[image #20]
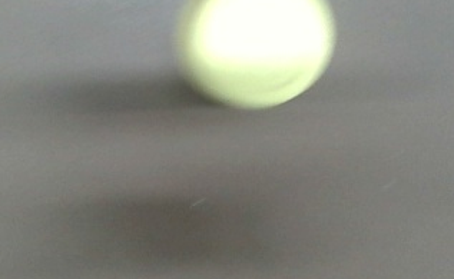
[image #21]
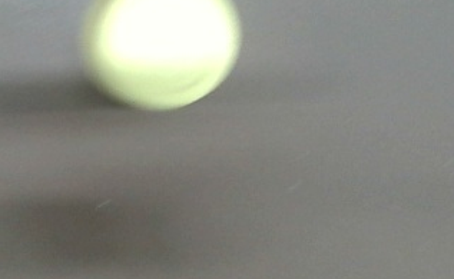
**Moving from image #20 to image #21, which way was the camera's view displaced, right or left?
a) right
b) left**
a

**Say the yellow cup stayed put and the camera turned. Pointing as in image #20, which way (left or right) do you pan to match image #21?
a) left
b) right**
b

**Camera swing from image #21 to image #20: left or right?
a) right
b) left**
b

